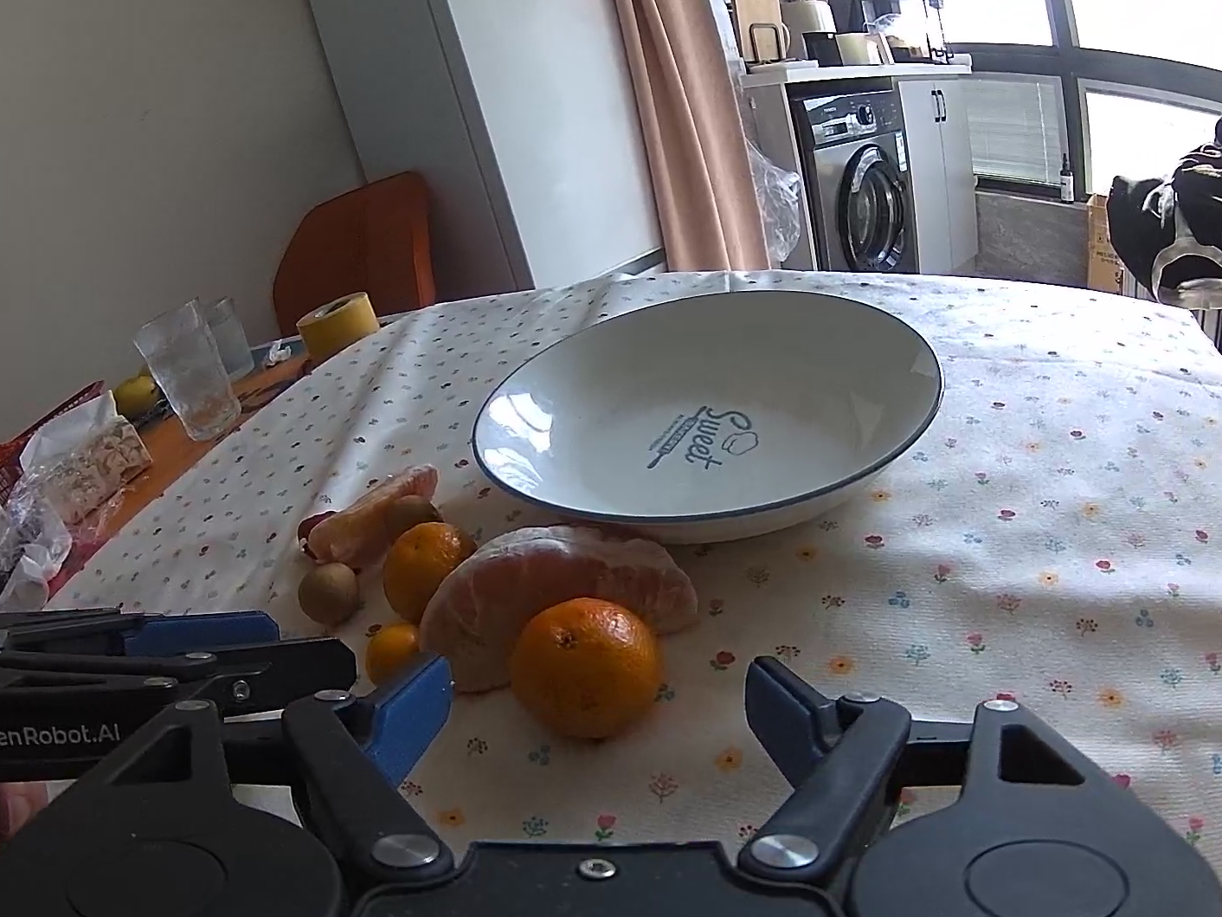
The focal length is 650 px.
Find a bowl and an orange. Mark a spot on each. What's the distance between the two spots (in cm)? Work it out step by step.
Bowl: at (708, 423), depth ≈ 29.7 cm
Orange: at (587, 666), depth ≈ 16.8 cm
Offset in the image plane ≈ 9.8 cm
Depth offset = 29.7 - 16.8 = 12.9 cm
Distance = sqrt(offset in the image plane^2 + depth offset^2) = sqrt(9.8^2 + 12.9^2) = 16.2 cm
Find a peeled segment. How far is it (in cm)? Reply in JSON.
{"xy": [561, 588], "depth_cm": 19.5}
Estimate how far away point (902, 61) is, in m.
1.661
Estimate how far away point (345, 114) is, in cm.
116.0
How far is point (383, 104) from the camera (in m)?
1.040
